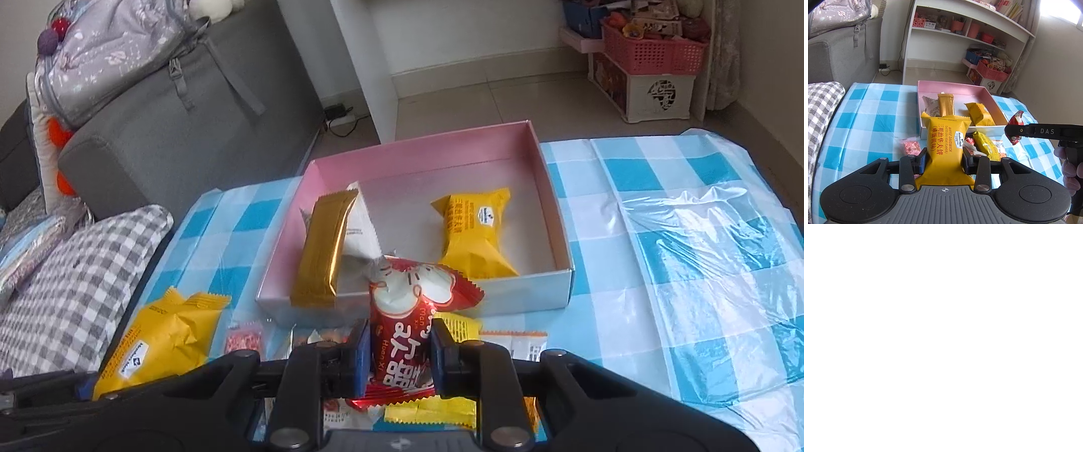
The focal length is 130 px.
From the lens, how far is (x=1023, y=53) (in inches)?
36.57

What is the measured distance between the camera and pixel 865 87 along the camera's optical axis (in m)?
0.36

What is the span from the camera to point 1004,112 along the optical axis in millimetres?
469

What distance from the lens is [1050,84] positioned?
2.514 ft

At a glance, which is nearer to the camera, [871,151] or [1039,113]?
[871,151]

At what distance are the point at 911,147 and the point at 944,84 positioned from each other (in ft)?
0.83

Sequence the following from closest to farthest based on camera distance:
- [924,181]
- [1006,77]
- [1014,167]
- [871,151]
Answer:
[1014,167] → [924,181] → [871,151] → [1006,77]

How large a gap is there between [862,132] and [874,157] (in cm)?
7.3

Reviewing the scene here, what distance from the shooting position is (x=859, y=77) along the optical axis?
0.54m

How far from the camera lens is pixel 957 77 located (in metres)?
1.31

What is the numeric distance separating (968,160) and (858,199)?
0.290 feet

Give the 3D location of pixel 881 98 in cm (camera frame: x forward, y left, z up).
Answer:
(35.5, 19.6, 6.5)

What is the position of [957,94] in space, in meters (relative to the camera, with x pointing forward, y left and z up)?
(0.464, -0.043, 0.092)

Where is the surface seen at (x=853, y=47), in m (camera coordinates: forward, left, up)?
(0.381, 0.396, 0.311)

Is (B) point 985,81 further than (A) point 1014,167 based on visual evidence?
Yes

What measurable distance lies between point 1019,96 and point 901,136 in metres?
1.23

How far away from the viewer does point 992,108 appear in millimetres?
421

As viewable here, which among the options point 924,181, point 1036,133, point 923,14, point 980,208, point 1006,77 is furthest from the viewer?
point 1006,77

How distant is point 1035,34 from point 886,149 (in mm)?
1313

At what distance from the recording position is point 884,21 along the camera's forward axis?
0.76 m

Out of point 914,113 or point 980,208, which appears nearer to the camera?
point 980,208

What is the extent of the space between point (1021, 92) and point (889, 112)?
4.001 ft

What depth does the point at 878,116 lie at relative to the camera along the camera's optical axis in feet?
1.01
